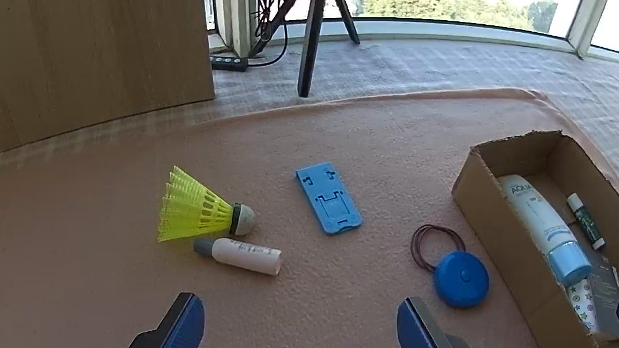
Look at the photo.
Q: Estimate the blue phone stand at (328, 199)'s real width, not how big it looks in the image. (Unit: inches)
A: The blue phone stand at (328, 199): about 1.5 in.
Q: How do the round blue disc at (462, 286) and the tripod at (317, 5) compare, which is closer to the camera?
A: The round blue disc is nearer.
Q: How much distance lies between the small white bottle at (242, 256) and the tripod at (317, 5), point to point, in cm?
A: 32.6 cm or so.
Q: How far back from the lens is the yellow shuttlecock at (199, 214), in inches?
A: Somewhere near 10.7 in.
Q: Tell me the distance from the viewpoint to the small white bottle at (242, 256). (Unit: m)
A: It's 0.273 m away.
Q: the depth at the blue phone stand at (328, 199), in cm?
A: It's roughly 32.5 cm from the lens.
